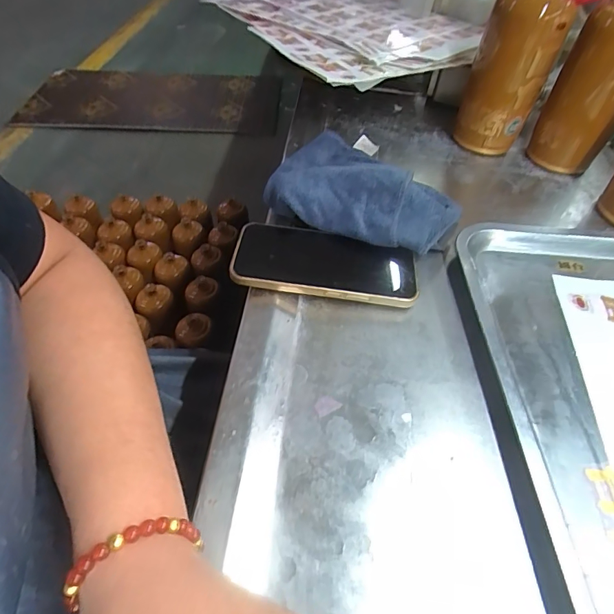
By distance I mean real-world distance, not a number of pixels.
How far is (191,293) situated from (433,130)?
596 millimetres

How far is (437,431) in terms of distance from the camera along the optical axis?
0.289m

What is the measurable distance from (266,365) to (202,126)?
1905 millimetres

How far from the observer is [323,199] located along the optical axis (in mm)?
396

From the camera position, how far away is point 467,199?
0.478 metres

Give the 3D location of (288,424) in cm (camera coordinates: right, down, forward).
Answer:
(-1.3, 7.9, 28.5)

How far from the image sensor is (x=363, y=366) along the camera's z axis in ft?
1.044

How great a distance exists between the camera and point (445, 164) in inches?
21.41

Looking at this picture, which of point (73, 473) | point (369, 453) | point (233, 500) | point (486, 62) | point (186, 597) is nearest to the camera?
point (186, 597)

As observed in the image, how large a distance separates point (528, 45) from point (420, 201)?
293mm

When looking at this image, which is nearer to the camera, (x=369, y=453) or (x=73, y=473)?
(x=73, y=473)

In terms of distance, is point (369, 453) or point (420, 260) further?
point (420, 260)

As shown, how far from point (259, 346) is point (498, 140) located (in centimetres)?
42.7

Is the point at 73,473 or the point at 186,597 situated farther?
the point at 73,473

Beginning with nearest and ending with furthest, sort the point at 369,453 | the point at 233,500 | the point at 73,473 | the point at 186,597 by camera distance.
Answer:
the point at 186,597 → the point at 73,473 → the point at 233,500 → the point at 369,453

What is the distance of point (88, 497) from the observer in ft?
0.583

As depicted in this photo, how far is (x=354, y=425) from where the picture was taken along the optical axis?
28.7cm

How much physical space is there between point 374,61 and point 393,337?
0.368 metres

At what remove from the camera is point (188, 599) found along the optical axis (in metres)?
0.143

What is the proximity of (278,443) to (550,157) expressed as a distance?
502 millimetres

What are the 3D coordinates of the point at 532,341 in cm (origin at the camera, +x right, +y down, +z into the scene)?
(18.4, 2.8, 34.5)

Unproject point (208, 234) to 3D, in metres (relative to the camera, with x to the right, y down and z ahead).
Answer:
(-0.260, -0.192, 1.119)

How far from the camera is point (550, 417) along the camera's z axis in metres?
0.301
